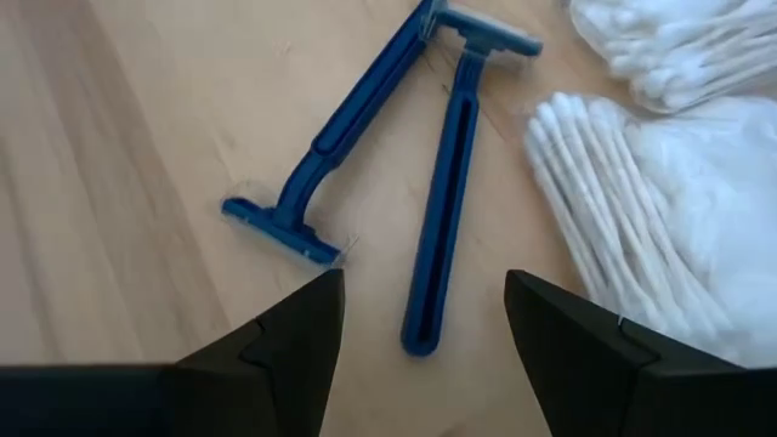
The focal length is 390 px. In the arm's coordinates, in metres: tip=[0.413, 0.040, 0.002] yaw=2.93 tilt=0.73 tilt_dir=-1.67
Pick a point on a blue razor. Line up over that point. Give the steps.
Blue razor: pixel (489, 37)
Spot straight below the gripper: (428, 294)
Offset right in the picture ≈ 0.024 m
Offset up in the picture ≈ 0.087 m
Picture right, in the arm's axes = (cos(yaw), sin(yaw)) = (cos(2.93), sin(2.93)) = (-0.978, 0.210)
Picture up, in the arm's axes = (-sin(yaw), cos(yaw)) = (-0.210, -0.978)
Move = offset right × picture right + offset up × picture up = 0.024 × (-0.978, 0.210) + 0.087 × (-0.210, -0.978) = (-0.042, -0.080) m
Target = tip + move = (0.413, 0.040) + (-0.042, -0.080) = (0.371, -0.040) m
Length of the move = √((-0.042)² + (-0.080)²) = 0.090 m
Lined up before moving (within 0.02 m)? 0.090 ≥ 0.02, so no
